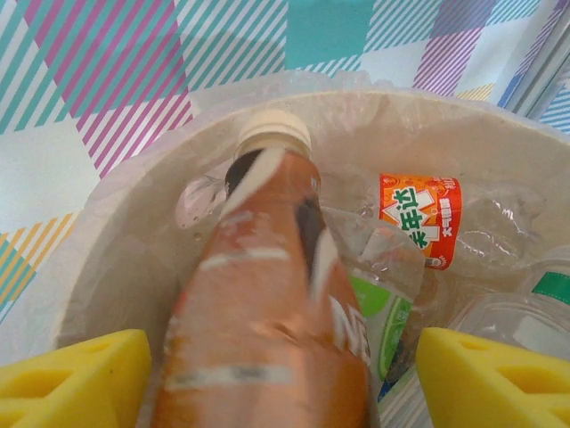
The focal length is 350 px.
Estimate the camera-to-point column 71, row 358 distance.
Approximately 7.3 cm.
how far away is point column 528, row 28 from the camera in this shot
The depth is 44.0 cm.
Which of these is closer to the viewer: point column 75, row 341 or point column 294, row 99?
Should be point column 75, row 341.
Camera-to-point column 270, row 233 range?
That's 10.1 cm.
